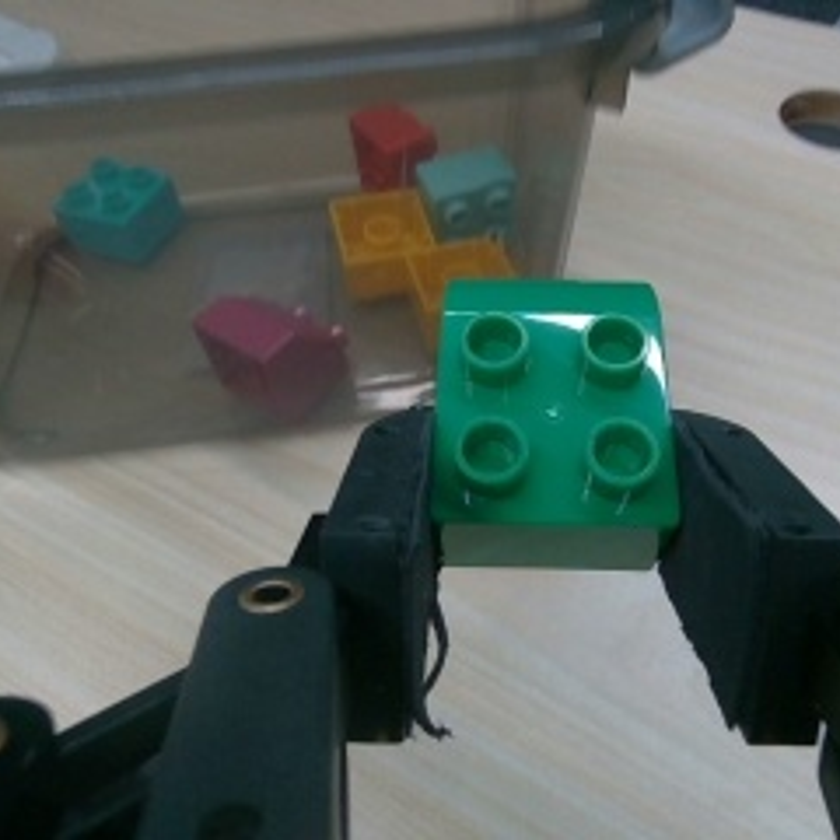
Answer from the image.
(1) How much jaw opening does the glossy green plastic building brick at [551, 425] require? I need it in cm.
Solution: Roughly 3.1cm.
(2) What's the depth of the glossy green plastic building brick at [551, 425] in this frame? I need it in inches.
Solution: Roughly 3.9in.
